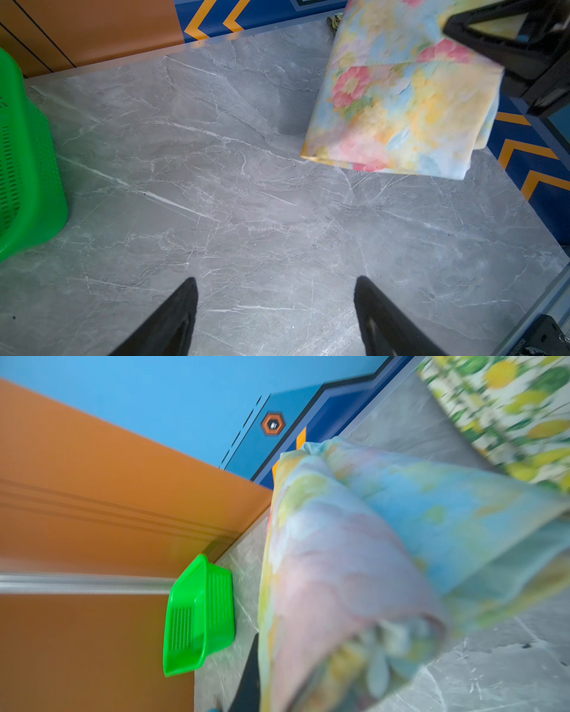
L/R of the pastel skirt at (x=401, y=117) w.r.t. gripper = right
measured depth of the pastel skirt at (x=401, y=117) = 207 mm
